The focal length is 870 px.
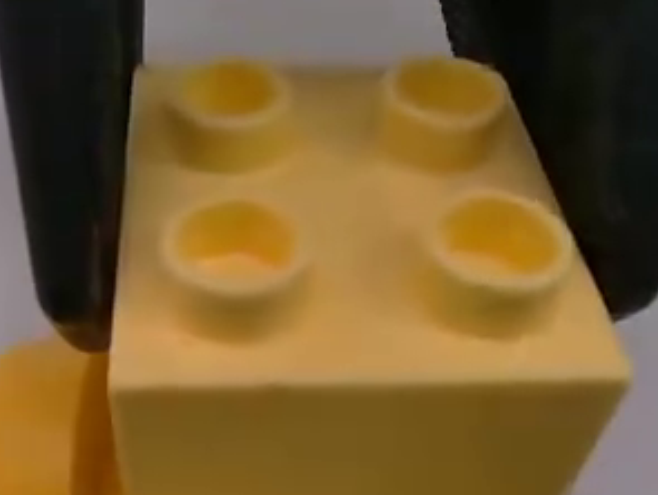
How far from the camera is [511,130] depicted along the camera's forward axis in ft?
0.238

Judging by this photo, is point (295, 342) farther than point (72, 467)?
No

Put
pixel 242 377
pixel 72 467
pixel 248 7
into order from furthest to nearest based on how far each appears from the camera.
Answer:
pixel 248 7 > pixel 72 467 > pixel 242 377

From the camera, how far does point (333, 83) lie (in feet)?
0.243

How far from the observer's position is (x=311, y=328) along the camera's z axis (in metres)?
0.057

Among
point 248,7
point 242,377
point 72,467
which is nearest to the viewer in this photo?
point 242,377

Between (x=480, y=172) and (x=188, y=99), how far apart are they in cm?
2.3

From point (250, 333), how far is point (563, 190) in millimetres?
26

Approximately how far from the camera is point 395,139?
0.225ft

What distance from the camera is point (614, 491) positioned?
0.116 m

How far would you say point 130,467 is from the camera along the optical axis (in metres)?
0.059

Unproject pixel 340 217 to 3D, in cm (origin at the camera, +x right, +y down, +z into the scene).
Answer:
(0.1, -0.2, 6.4)

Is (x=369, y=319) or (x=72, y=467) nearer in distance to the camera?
(x=369, y=319)

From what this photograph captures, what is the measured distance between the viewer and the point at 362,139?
0.070 meters

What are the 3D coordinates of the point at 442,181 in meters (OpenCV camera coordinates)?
(0.008, -0.005, 0.068)

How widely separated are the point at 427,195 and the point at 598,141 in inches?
0.49

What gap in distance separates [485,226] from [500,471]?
0.058 feet

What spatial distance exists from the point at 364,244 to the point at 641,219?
0.76 inches

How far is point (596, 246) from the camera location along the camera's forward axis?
0.210 feet

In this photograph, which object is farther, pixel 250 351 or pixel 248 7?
pixel 248 7

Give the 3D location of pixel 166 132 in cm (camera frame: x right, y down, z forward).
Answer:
(-1.3, -0.9, 6.7)

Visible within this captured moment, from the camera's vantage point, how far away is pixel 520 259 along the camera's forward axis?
62 mm
